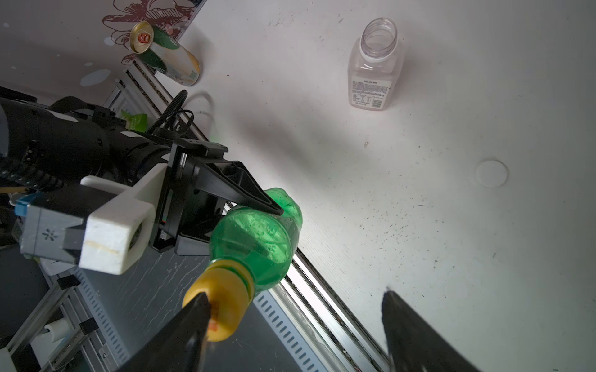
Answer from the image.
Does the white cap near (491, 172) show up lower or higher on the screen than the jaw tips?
higher
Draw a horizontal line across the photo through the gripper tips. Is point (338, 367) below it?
yes
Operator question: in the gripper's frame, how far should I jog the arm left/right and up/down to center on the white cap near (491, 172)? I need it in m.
right: 0.300; down: 0.042
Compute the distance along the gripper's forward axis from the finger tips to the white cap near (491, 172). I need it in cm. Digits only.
23.5
